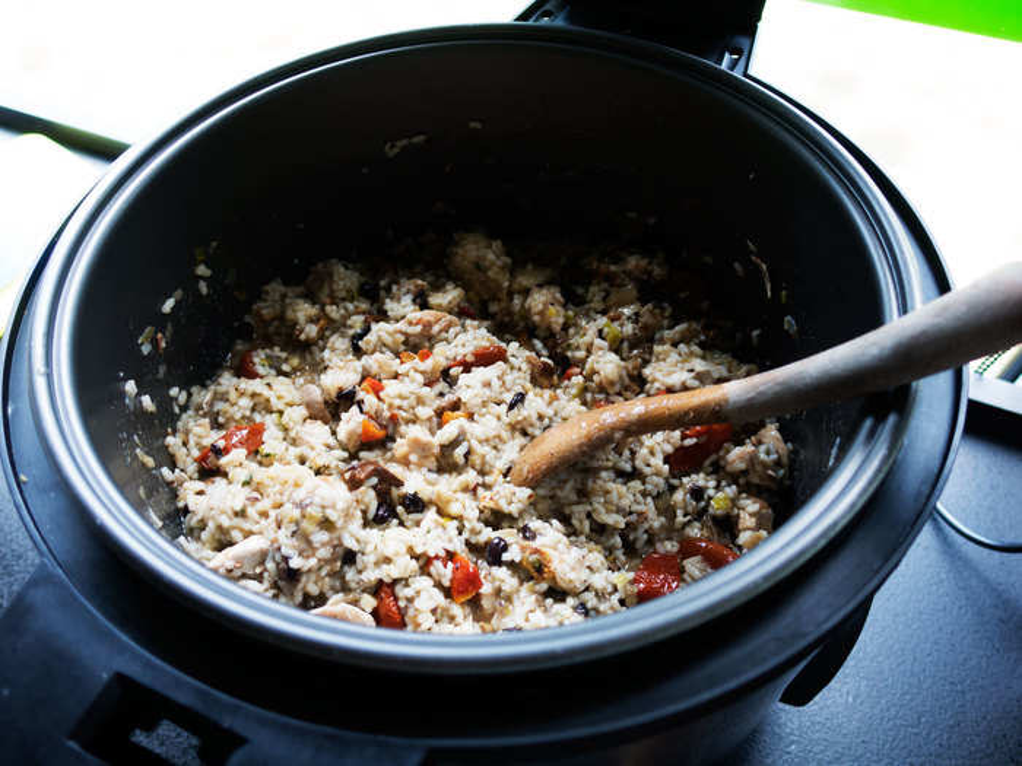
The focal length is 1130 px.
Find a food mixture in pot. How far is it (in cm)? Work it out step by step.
Position in the image: (440, 442)
Edge pixels: (168, 447), (781, 438)
Size in the image = √((781 - 168)² + (447 - 438)²) = 613 px
Actual size ≈ 19.0 cm
Distance = focal length × actual size / size in the image = 1130 × 19.0 / 613 = 35.0 cm
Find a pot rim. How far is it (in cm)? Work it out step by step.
Position in the image: (418, 645)
Edge pixels: (38, 397), (914, 397)
Size in the image = 914 - 38 = 876 px
Actual size ≈ 20.1 cm
Distance = focal length × actual size / size in the image = 1130 × 20.1 / 876 = 25.9 cm
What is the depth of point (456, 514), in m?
0.335
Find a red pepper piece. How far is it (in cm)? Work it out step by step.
Position in the image: (700, 447)
Edge pixels: (670, 469), (729, 423)
Size in the image = √((729 - 670)² + (469 - 423)²) = 75 px
Actual size ≈ 2.3 cm
Distance = focal length × actual size / size in the image = 1130 × 2.3 / 75 = 34.7 cm
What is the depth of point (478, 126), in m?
0.379
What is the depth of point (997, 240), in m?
0.458
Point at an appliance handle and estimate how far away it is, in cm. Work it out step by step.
Position in the image: (827, 660)
Edge pixels: (790, 703), (872, 598)
Size in the image = √((872 - 790)² + (703 - 598)²) = 133 px
Actual size ≈ 3.6 cm
Distance = focal length × actual size / size in the image = 1130 × 3.6 / 133 = 30.6 cm
